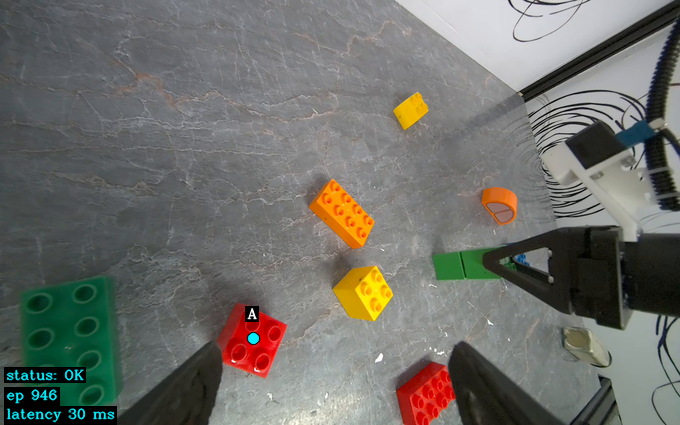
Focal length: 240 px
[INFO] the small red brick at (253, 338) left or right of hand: left
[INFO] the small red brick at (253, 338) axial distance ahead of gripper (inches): 1.5
